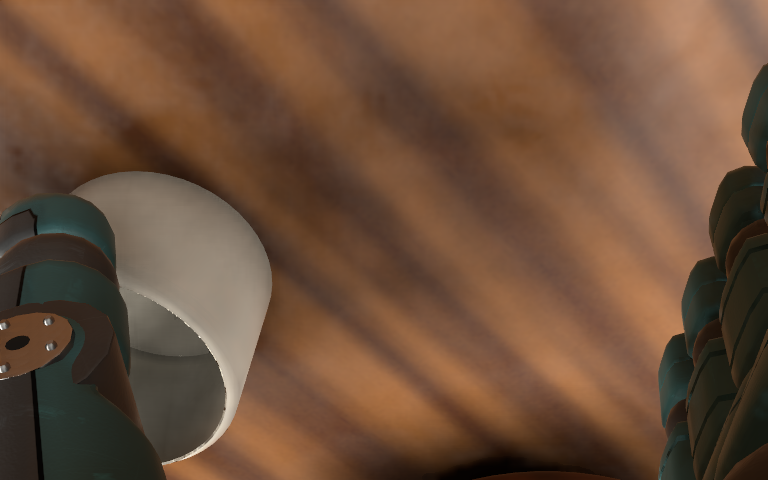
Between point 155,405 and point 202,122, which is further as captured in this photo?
point 155,405

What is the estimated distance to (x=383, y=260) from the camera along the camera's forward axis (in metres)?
0.270

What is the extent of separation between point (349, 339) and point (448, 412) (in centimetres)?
6.9

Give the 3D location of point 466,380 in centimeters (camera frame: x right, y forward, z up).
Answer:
(4.1, 30.6, -7.0)

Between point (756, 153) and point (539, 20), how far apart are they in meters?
0.101

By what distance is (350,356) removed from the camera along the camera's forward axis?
29.9cm

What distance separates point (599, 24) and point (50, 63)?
0.200 metres

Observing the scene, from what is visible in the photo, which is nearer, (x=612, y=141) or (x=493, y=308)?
(x=612, y=141)

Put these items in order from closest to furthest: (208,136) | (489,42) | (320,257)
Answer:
(489,42) → (208,136) → (320,257)

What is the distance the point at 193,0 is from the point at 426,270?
0.464ft

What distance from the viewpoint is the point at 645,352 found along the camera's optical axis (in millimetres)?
294

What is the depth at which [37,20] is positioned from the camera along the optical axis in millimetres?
219

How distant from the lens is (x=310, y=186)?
0.825 ft

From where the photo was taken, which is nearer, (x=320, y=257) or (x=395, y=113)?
(x=395, y=113)

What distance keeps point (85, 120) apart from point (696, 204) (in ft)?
0.808

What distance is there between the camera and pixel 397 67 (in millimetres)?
225

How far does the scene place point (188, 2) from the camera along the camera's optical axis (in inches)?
8.46

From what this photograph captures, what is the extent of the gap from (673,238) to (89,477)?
0.789 ft

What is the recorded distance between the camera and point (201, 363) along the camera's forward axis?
0.292m

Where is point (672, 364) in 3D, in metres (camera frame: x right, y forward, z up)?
(0.087, 0.184, -0.037)

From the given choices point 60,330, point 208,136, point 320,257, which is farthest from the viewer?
point 320,257

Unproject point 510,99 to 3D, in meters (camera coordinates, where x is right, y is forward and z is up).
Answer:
(0.047, 0.230, 0.053)

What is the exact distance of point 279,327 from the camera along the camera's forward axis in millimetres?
291
